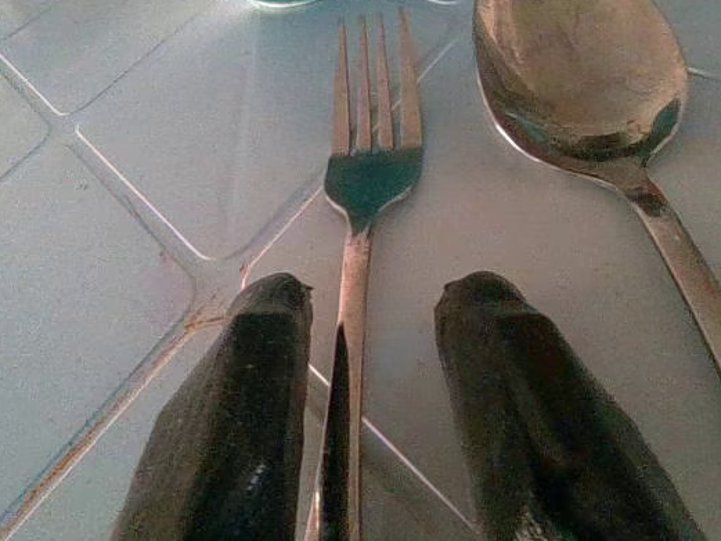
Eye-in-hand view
How far back from the lens is the slim silver metal fork at pixel (371, 158)?
=> 5.2 in.
Guess how far the spot at pixel (696, 193) is from the lens.
=> 4.2 in.
What's the camera depth reading for the spot at pixel (616, 204)?
=> 4.4 in.
How far into the scene is the spot at pixel (598, 158), counting from the camera?
=> 4.5 in.
Tell me the distance from the camera to the spot at pixel (624, 433).
=> 2.8 in.
Depth reading at the spot at pixel (363, 365)?
=> 4.0 in.
Work out which of the spot at pixel (336, 187) and the spot at pixel (316, 440) is closer to the camera.
=> The spot at pixel (316, 440).
